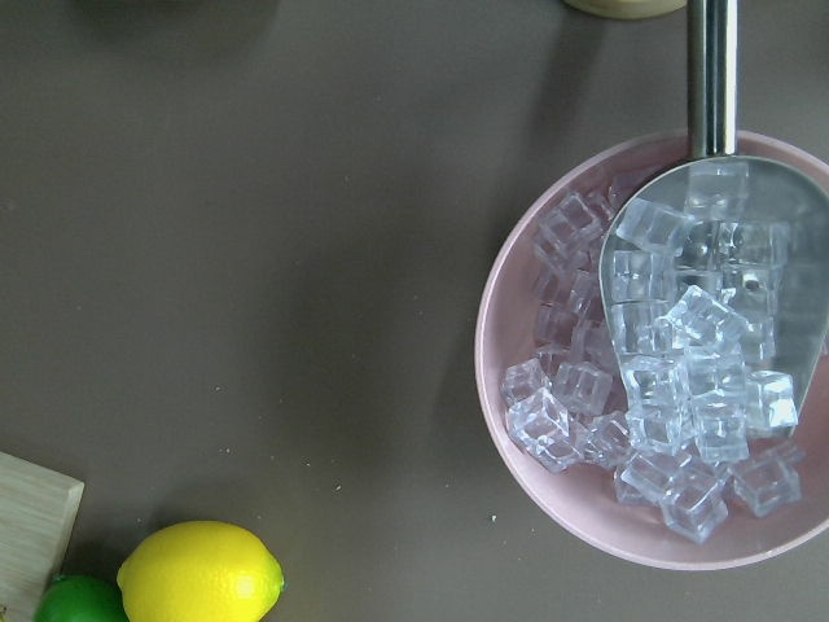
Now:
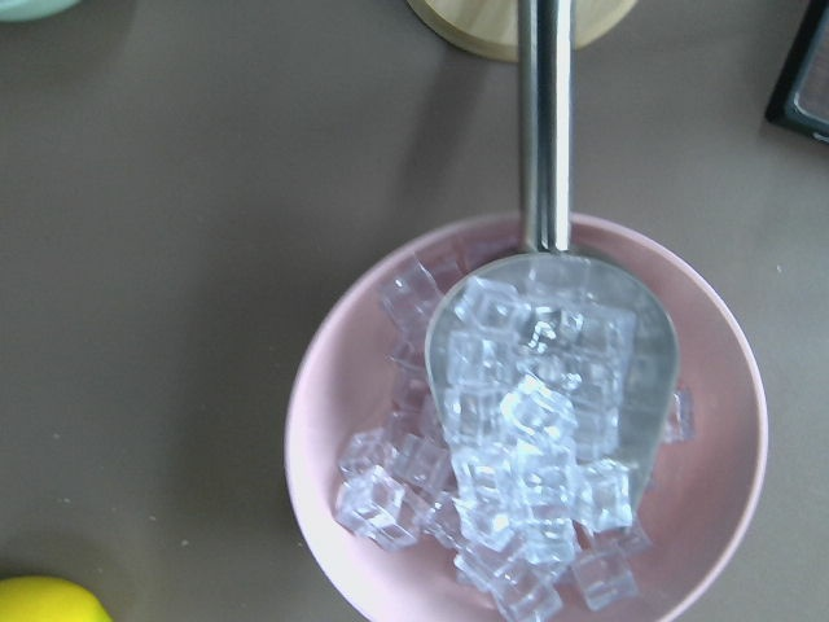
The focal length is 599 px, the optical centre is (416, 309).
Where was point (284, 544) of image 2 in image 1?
[432, 486]
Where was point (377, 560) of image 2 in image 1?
[545, 478]
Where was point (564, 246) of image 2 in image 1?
[732, 150]
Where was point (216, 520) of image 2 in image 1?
[368, 464]
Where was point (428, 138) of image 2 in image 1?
[555, 93]
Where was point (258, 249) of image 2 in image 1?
[400, 206]
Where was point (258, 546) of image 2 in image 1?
[408, 488]
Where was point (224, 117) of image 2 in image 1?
[366, 86]
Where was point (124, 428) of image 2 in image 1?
[281, 380]
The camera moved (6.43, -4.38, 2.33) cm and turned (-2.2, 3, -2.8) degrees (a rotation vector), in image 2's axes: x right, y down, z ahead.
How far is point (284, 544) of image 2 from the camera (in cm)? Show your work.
Match in image 1: (432, 486)
Lens distortion: small
With the camera's turn undone = (432, 486) rotated by (2.2, -3, 2.8) degrees = (393, 461)
Shift in x = 393 - 284 = 109 px
Pixels from centre = 393 - 416 = -23 px
Depth = (focal length · move right - pixels from centre · move ahead) / shift = (599 · 6.43 - (-23) · 2.33) / 109 = (3851.57 - (-53.59)) / 109 = 3905.16 / 109 = 35.8 cm
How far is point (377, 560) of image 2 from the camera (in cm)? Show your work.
Match in image 1: (545, 478)
Lens distortion: small
With the camera's turn undone = (545, 478) rotated by (2.2, -3, 2.8) degrees = (504, 457)
Shift in x = 504 - 377 = 127 px
Pixels from centre = 504 - 416 = 88 px
Depth = (focal length · move right - pixels from centre · move ahead) / shift = (599 · 6.43 - 88 · 2.33) / 127 = (3851.57 - 205.04) / 127 = 3646.53 / 127 = 28.7 cm
